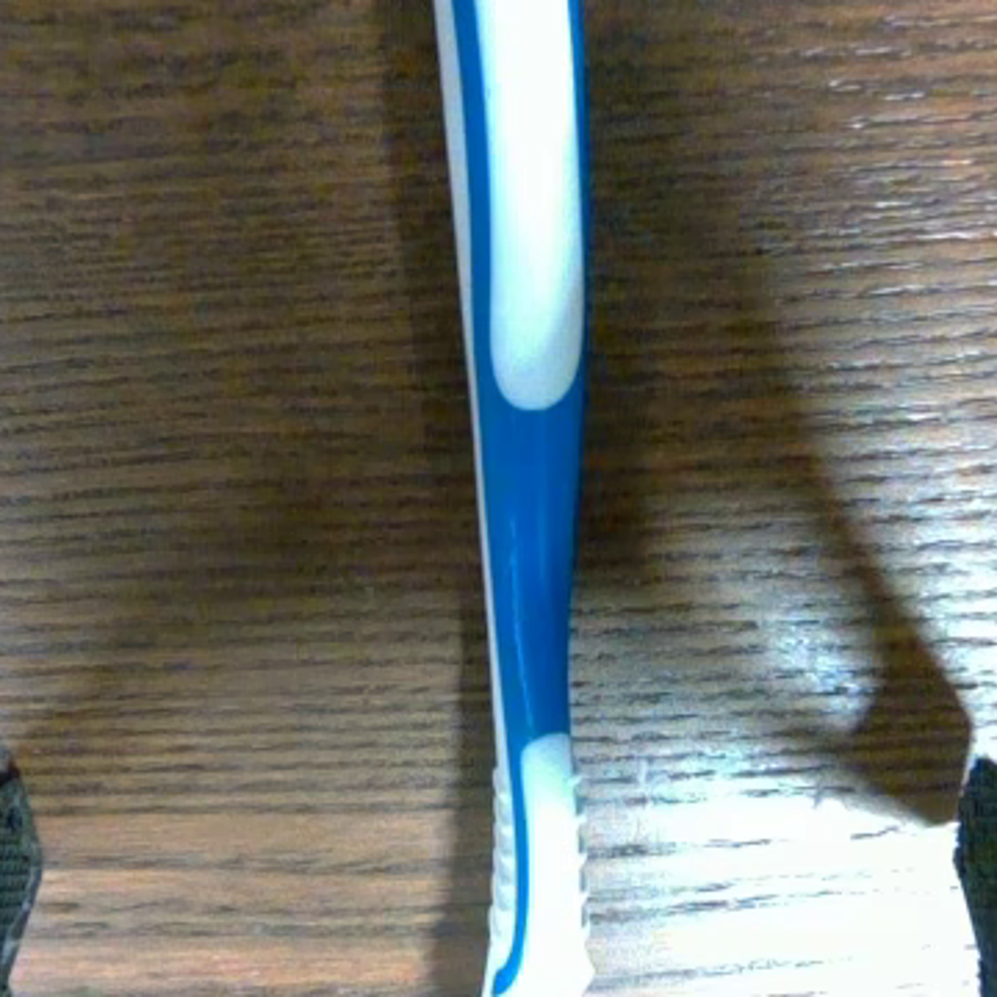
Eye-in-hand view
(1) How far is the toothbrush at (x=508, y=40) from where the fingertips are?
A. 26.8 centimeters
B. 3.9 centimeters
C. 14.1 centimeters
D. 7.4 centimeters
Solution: D.
